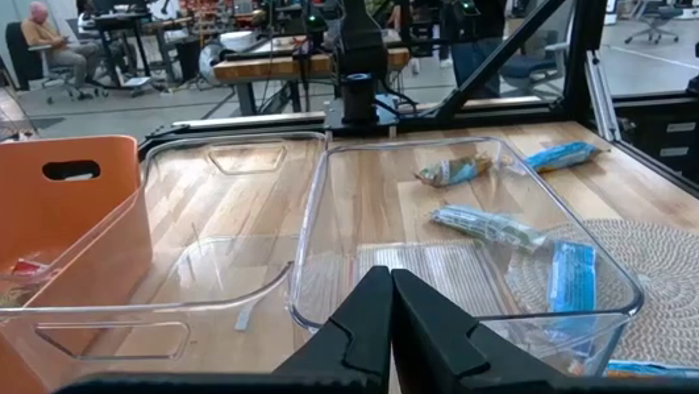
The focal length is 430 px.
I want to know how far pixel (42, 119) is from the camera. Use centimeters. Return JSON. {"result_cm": 295.8}
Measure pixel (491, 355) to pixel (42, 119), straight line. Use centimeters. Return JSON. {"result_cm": 363.1}
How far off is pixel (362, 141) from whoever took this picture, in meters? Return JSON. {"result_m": 0.704}
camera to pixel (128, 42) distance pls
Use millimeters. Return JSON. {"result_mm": 3222}
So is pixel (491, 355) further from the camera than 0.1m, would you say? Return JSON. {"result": false}
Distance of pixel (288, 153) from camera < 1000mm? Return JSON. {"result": true}
